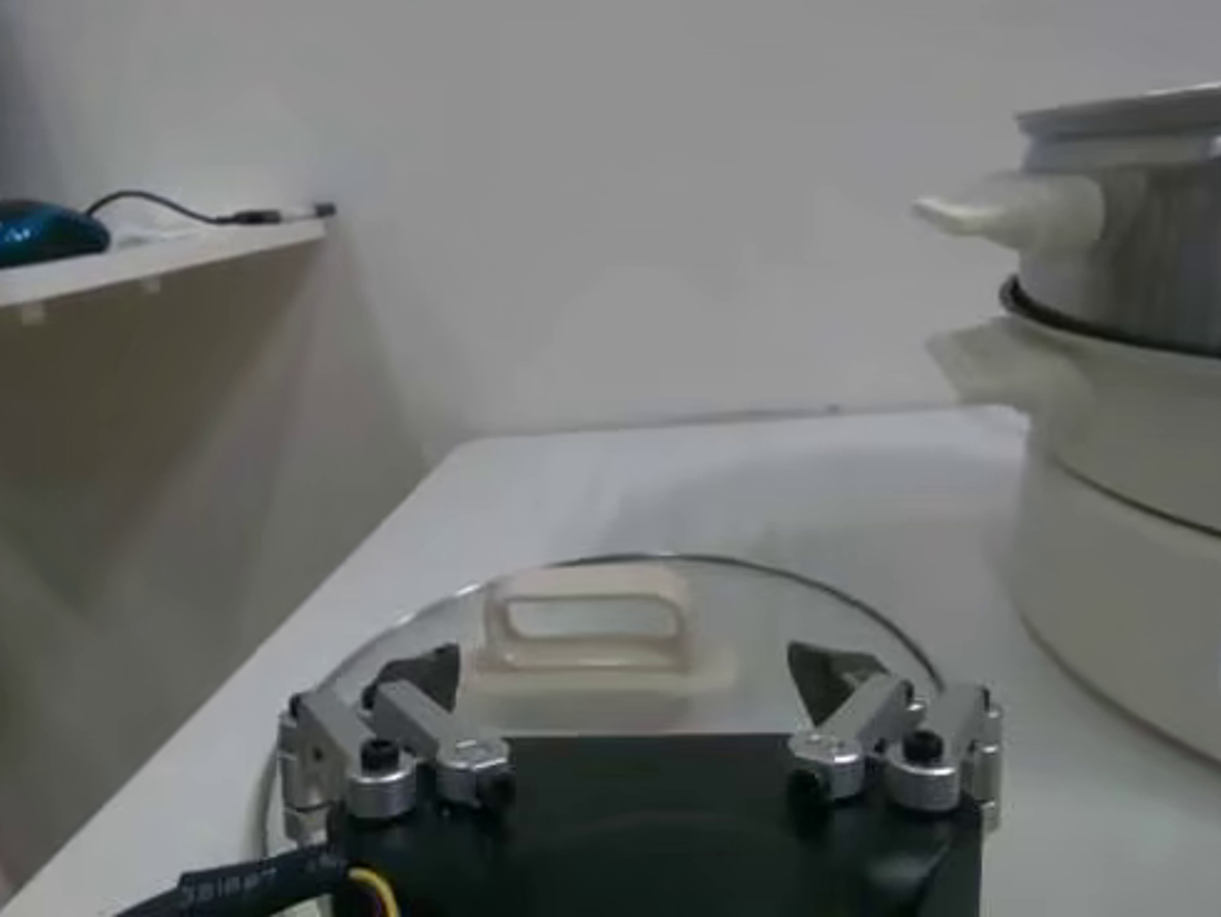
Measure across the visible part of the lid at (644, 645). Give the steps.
Physical size ≈ 26.9 cm
Edge pixels: (370, 645), (913, 645)
Size in pixels = 913 - 370 = 543 px
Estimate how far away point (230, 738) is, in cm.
37.6
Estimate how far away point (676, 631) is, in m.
0.322
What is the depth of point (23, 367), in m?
0.823
